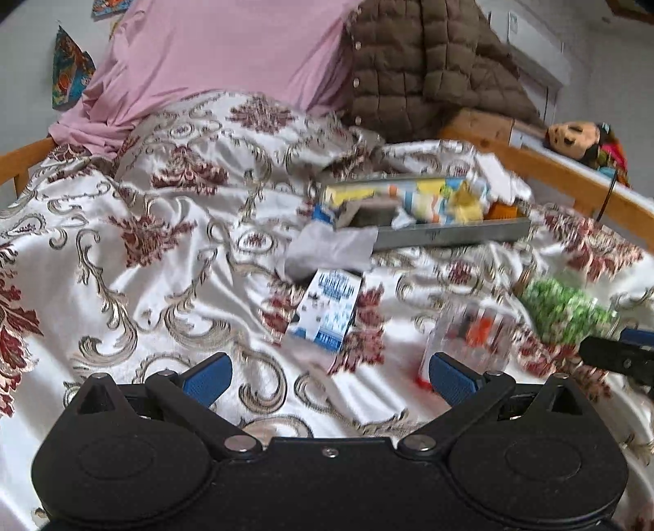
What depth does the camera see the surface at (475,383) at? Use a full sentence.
The distance from the camera to the surface at (475,383) is 9.7cm.
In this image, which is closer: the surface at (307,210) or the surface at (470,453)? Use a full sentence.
In the comparison between the surface at (307,210) and the surface at (470,453), the closer to the camera is the surface at (470,453).
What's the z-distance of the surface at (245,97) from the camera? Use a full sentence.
The surface at (245,97) is at a depth of 70.3cm.
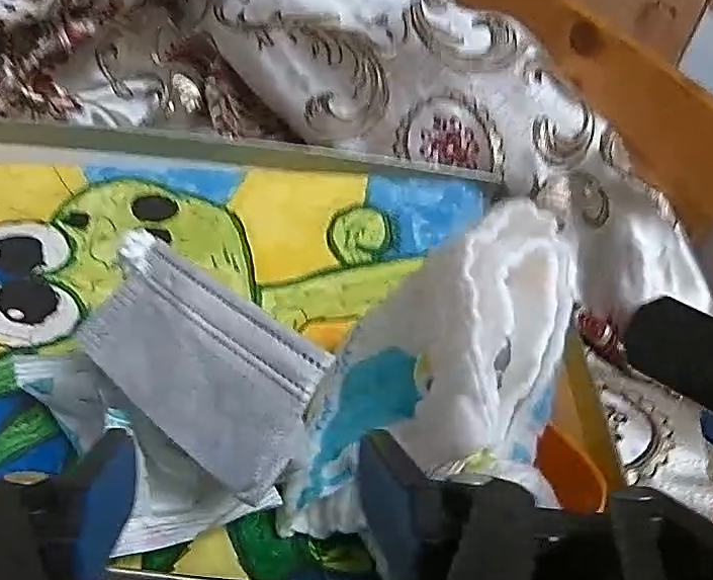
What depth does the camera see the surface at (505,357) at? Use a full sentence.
The distance from the camera to the surface at (505,357) is 22.3cm.
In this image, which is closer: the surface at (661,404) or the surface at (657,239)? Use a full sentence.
In the comparison between the surface at (661,404) and the surface at (657,239), the closer to the camera is the surface at (661,404).
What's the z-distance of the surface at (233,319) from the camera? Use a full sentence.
The surface at (233,319) is at a depth of 21.5cm.
